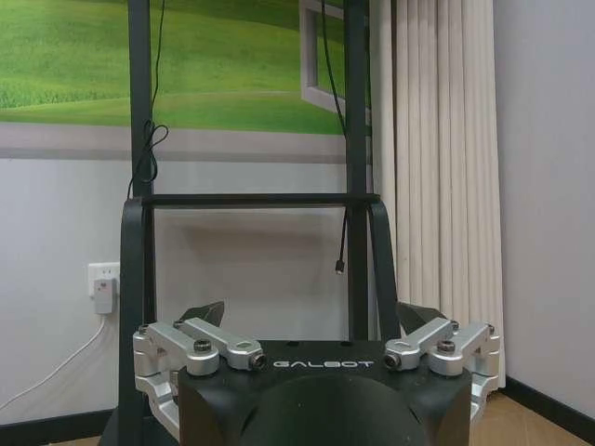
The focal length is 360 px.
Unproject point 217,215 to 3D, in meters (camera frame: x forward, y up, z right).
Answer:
(0.976, 0.030, -0.205)

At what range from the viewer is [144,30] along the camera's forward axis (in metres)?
0.79

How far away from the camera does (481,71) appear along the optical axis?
1.01 metres

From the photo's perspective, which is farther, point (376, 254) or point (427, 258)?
point (427, 258)

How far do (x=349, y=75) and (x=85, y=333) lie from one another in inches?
36.50

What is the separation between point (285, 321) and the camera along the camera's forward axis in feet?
3.40

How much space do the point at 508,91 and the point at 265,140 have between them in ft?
2.32

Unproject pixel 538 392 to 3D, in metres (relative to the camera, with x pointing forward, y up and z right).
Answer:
(0.979, -0.451, 0.663)

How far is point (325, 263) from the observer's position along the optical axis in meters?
1.06

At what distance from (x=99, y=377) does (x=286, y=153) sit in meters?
0.76

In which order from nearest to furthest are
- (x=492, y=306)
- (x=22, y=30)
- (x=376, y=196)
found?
1. (x=376, y=196)
2. (x=22, y=30)
3. (x=492, y=306)

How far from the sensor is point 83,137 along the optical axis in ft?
2.90

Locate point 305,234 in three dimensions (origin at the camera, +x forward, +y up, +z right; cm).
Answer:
(104.4, -2.4, 3.3)

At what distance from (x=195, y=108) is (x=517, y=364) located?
1.15 metres

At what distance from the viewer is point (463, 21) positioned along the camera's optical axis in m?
1.00

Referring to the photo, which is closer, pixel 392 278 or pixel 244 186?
pixel 392 278

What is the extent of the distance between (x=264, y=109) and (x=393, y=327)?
654 mm

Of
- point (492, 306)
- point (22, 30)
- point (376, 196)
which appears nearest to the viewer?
point (376, 196)

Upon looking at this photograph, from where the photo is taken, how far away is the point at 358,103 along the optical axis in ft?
3.03

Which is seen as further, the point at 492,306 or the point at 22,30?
the point at 492,306

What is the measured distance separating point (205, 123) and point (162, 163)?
15.7cm

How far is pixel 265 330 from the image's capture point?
102.1 cm

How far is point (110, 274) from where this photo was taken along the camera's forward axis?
899 mm
